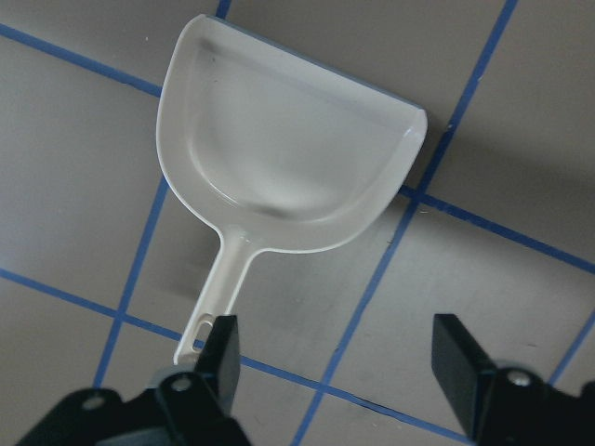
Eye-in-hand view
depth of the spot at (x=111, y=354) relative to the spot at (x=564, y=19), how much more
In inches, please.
2.6 in

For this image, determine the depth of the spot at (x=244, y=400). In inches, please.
19.8 in

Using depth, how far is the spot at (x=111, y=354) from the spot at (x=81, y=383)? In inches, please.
2.1 in

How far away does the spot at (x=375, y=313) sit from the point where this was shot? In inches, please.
19.0 in

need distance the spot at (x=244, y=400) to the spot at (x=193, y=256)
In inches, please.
7.1 in

